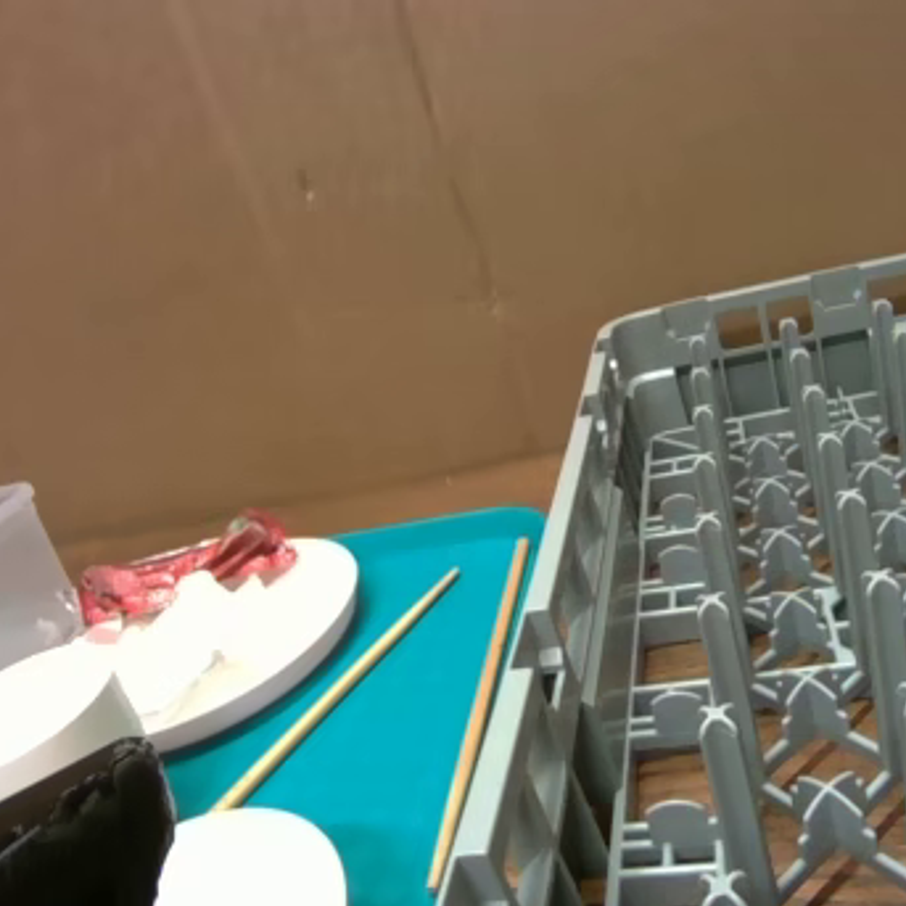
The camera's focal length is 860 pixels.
The along-axis distance from the fingertips to the white bowl at <48, 709> works out to 191 mm.
In the gripper's forward direction, the gap from the tips to the light wooden chopstick at <307, 722> measures 256 mm.
From the end effector fingertips to the teal tray at <360, 780> it is 317 mm.
To line up with the light wooden chopstick at <307, 722>, the gripper must shift left.
